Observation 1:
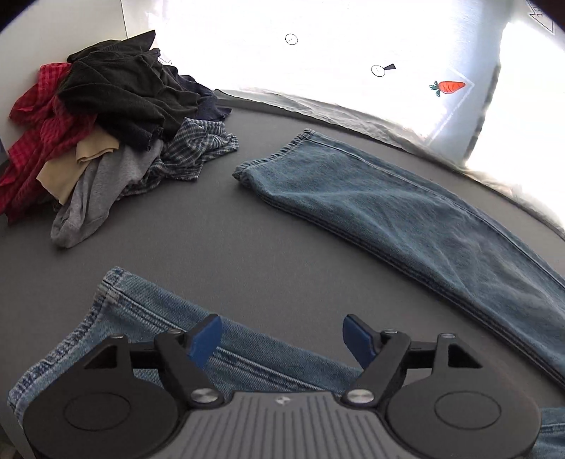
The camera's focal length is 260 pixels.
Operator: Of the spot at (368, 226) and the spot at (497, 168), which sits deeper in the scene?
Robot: the spot at (497, 168)
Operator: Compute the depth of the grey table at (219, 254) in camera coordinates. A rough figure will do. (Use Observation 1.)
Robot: 0.27 metres
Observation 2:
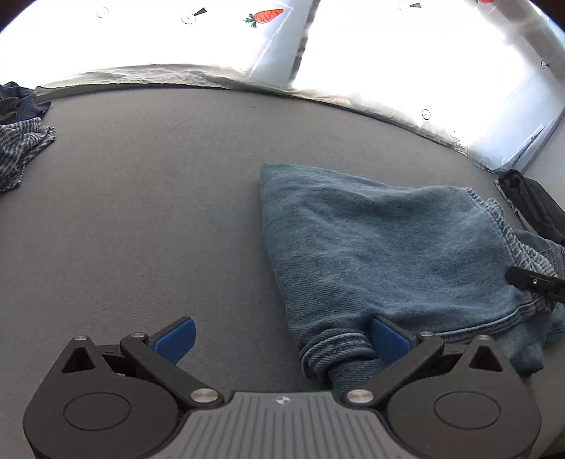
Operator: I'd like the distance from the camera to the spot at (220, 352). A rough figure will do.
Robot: 0.18 metres
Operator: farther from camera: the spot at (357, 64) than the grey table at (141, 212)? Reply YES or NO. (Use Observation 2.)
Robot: YES
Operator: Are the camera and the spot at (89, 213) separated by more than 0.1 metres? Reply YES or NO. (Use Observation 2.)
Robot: YES
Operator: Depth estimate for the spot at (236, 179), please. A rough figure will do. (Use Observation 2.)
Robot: 0.29 metres
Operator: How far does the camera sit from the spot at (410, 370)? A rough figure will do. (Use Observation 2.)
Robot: 0.07 metres
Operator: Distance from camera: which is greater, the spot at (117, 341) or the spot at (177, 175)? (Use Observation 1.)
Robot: the spot at (177, 175)
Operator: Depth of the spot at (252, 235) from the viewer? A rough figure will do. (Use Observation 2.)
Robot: 0.25 metres
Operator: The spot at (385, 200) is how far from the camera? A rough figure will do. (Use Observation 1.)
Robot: 0.32 metres
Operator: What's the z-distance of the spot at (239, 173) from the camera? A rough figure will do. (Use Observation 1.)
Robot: 0.34 metres
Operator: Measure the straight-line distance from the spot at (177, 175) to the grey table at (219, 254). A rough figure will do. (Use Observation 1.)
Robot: 0.18 metres
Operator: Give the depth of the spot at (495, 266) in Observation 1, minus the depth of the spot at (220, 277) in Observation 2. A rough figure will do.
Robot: 0.06 metres
